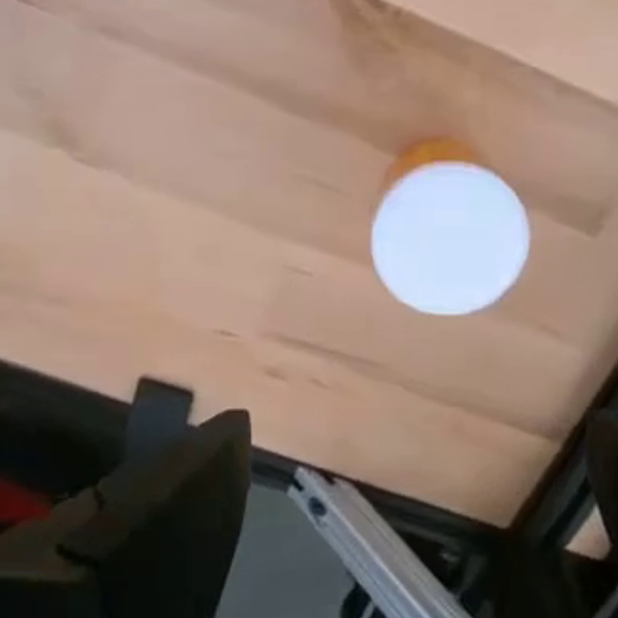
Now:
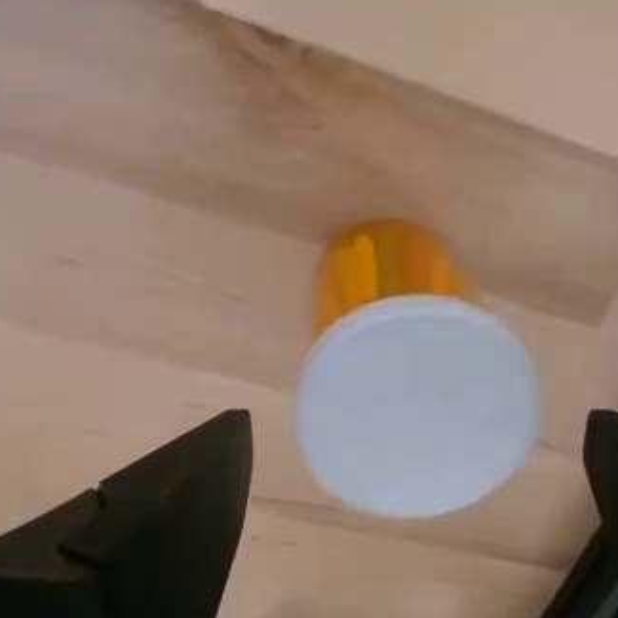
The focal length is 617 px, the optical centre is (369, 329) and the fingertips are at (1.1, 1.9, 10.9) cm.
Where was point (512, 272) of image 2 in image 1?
[531, 187]
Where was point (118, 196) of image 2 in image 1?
[258, 108]
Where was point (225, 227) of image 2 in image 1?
[328, 136]
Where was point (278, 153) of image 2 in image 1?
[370, 84]
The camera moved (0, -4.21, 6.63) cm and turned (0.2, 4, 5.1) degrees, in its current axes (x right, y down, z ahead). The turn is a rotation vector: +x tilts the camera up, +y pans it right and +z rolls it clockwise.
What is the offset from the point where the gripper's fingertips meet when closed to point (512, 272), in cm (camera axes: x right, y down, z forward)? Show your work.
Match in image 1: (531, 187)
Lens distortion: small
With the camera's turn undone = (531, 187) rotated by (-0.2, -4, -5.1) degrees = (473, 180)
Disparity in y = 180 - 272 = -92 px
Pixels from centre = 180 - 329 = -149 px
Depth = (focal length × move down - pixels from centre × move ahead) / disparity = (617 × (-4.21) - (-149) × 6.63) / (-92) = (-2597.57 - (-987.87)) / (-92) = -1609.7 / (-92) = 17.5 cm
Right of the camera = (x - centre x) × depth / focal length = (512 - 369) × 17.5 / 617 = 4.1 cm
Down from the camera = (y - centre y) × depth / focal length = (272 - 329) × 17.5 / 617 = -1.6 cm
Offset = (right, down, depth) - fingertips = (4.1, -1.6, 17.5) - (1.1, 1.9, 10.9) = (3.0, -3.5, 6.6) cm
Between the fingers? no
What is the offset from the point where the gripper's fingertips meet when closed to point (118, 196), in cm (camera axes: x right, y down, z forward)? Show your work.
Match in image 1: (258, 108)
Lens distortion: small
With the camera's turn undone = (258, 108) rotated by (-0.2, -4, -5.1) degrees = (194, 120)
Disparity in x = 194 - 118 = 76 px
Pixels from centre = 194 - 369 = -175 px
Depth = (focal length × move right - pixels from centre × move ahead) / disparity = (617 × 0 - (-175) × 6.63) / 76 = (0 - (-1160.25)) / 76 = 1160.25 / 76 = 15.3 cm
Right of the camera = (x - centre x) × depth / focal length = (118 - 369) × 15.3 / 617 = -6.2 cm
Down from the camera = (y - centre y) × depth / focal length = (196 - 329) × 15.3 / 617 = -3.3 cm
Offset = (right, down, depth) - fingertips = (-6.2, -3.3, 15.3) - (1.1, 1.9, 10.9) = (-7.3, -5.2, 4.4) cm
Between the fingers? no
